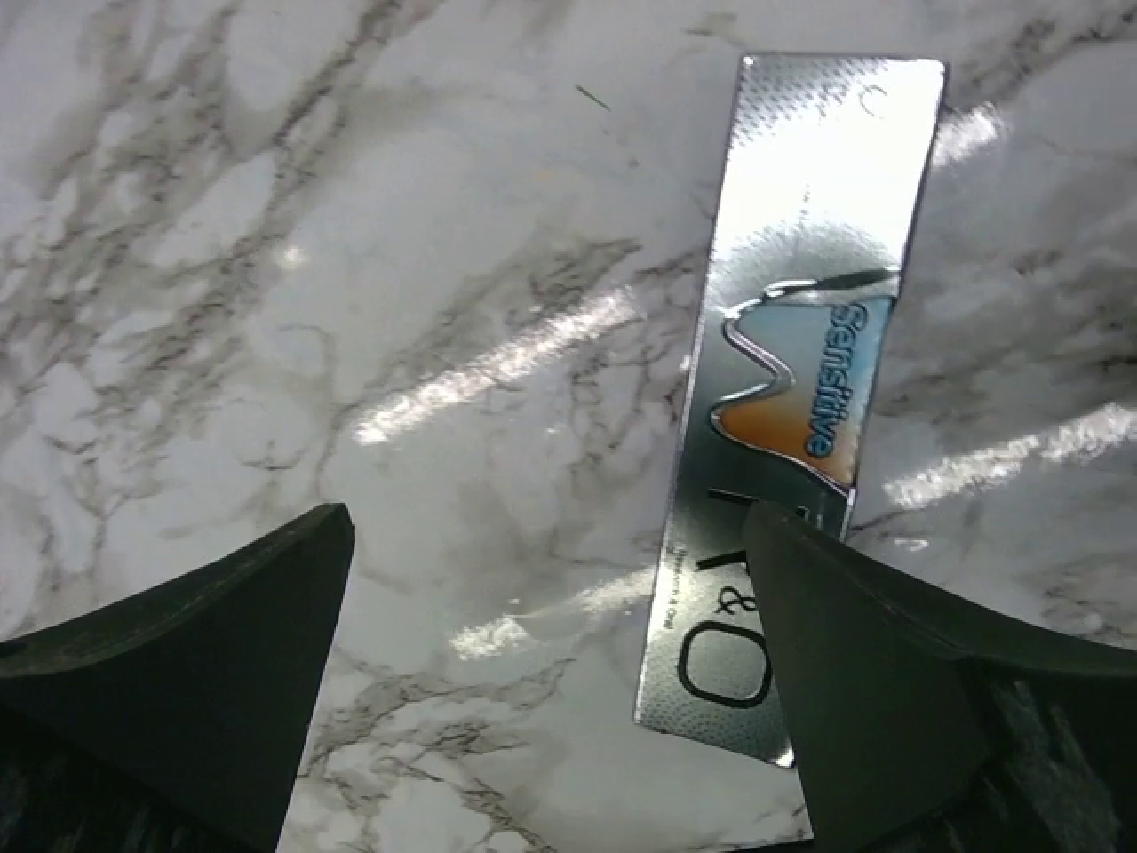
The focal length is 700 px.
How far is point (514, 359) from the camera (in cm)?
24.4
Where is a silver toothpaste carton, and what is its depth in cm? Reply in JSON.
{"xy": [830, 132], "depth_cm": 16.7}
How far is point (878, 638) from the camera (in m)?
0.084
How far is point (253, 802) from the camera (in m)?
0.105
